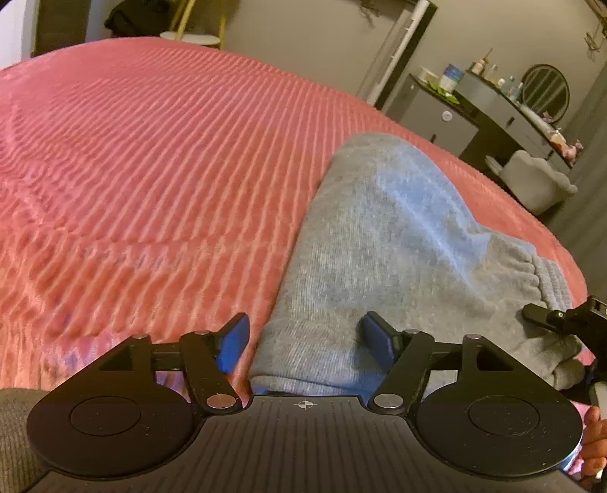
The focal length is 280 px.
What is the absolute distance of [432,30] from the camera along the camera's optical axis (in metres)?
1.189

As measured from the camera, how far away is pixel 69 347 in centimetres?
11.4

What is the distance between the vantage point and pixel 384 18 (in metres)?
1.271

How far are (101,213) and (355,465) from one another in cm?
22.4

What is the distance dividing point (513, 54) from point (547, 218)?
3.556 feet

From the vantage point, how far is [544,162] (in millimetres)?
1048

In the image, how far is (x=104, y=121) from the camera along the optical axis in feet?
0.778

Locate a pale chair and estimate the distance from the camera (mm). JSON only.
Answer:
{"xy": [538, 178], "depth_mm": 1093}

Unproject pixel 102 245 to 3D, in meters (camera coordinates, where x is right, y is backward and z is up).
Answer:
(-0.143, -0.162, 0.006)

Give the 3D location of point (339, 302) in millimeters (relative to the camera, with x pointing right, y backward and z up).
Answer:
(17, -154, -26)

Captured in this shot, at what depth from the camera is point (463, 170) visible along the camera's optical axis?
0.553m

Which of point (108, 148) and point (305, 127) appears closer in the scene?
point (108, 148)

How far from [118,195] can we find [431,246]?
0.246 meters

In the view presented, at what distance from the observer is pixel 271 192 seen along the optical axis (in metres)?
0.258

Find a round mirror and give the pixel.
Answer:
(546,92)

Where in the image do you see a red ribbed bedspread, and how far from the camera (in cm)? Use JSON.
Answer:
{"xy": [151, 170], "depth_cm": 22.0}

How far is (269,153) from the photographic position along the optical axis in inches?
11.73

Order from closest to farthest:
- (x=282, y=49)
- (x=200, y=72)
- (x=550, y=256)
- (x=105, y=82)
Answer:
(x=105, y=82)
(x=200, y=72)
(x=550, y=256)
(x=282, y=49)

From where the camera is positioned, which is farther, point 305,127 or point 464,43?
point 464,43

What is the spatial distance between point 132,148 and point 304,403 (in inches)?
10.83
